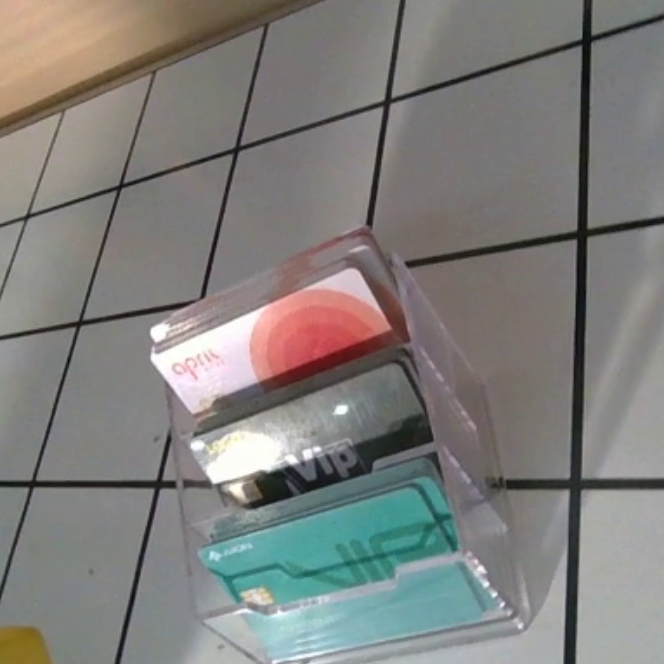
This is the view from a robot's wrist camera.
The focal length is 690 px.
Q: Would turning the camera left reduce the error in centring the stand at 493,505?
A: No.
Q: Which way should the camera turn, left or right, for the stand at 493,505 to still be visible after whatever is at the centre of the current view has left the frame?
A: Right.
